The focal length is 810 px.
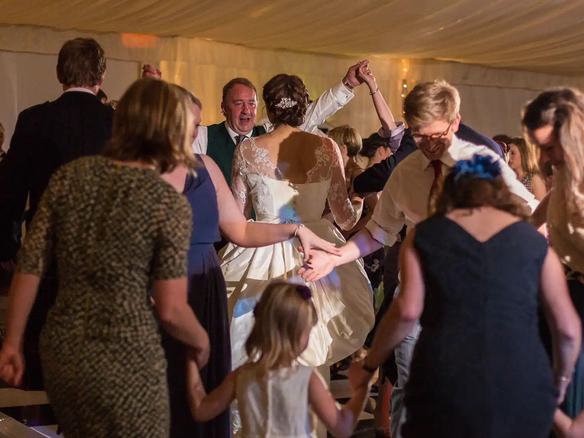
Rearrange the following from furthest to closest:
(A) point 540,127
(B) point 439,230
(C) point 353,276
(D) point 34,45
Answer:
(D) point 34,45, (C) point 353,276, (A) point 540,127, (B) point 439,230

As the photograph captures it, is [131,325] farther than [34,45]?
No

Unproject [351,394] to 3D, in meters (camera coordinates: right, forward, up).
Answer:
(0.33, 4.54, -0.98)

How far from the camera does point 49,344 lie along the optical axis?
6.30ft

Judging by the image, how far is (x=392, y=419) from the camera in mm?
2855

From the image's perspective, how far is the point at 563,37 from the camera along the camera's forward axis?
7.56 m

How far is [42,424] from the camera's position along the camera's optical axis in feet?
13.2

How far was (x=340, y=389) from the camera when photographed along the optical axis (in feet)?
15.5

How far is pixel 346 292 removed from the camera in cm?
343

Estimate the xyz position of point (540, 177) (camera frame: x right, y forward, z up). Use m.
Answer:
(1.37, 4.45, 0.23)

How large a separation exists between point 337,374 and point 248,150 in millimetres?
2313

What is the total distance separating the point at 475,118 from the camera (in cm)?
981

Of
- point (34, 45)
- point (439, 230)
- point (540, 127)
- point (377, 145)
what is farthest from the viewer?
point (34, 45)

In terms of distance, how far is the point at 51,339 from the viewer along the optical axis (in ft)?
6.30

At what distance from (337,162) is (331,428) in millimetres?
1547

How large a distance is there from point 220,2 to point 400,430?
4885mm

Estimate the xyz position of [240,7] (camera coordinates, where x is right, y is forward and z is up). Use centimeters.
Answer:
(-41, 642, 168)

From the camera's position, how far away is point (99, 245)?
1.86 metres

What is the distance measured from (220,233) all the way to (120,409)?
155 cm

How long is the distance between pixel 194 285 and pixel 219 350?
0.23 meters

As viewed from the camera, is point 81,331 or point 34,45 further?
point 34,45

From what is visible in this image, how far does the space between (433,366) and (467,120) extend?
828 centimetres
